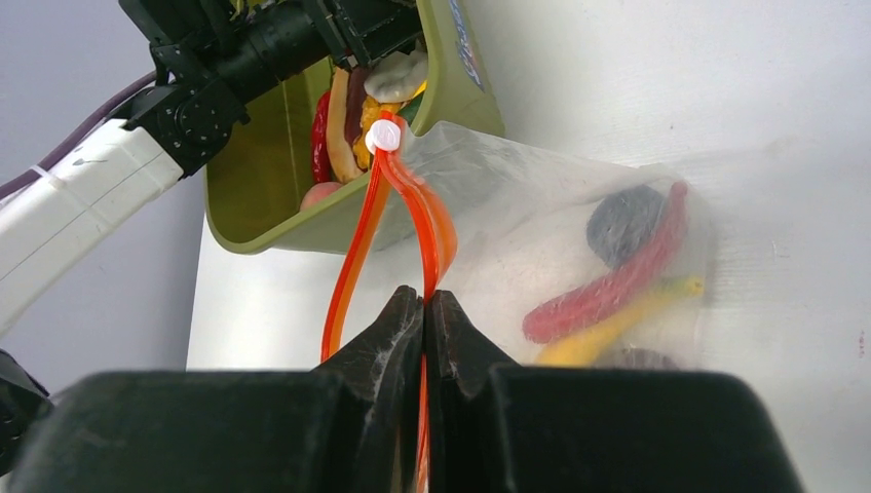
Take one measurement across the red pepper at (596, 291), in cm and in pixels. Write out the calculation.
Physical size ≈ 15.2 cm
Edge pixels: (540, 342), (685, 213)
Size in the image = √((685 - 540)² + (342 - 213)²) = 194 px
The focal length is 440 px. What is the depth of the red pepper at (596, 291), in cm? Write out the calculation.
Depth = focal length · physical size / size in the image = 440 · 15.2 / 194 = 34.5 cm
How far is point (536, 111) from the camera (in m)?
0.427
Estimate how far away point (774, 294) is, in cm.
30.4
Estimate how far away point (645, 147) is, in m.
0.367
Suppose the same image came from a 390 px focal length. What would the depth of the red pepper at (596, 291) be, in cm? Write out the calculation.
Depth = focal length · physical size / size in the image = 390 · 15.2 / 194 = 30.6 cm
